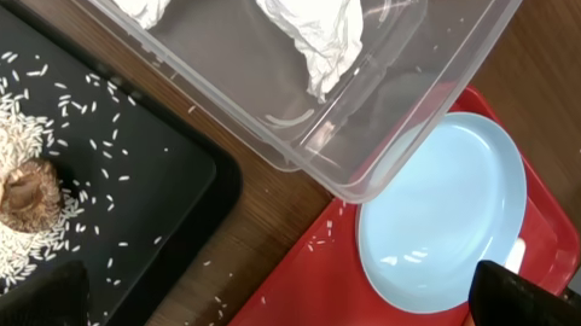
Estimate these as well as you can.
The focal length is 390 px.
<question>What's the distance to the black tray @ column 162, row 166 from the camera position? (Unit: mm)</question>
<answer>273 mm</answer>
<question>the depth at the point at column 146, row 164? (Unit: mm)</question>
<answer>269 mm</answer>
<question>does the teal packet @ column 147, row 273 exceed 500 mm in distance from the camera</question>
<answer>Not visible</answer>
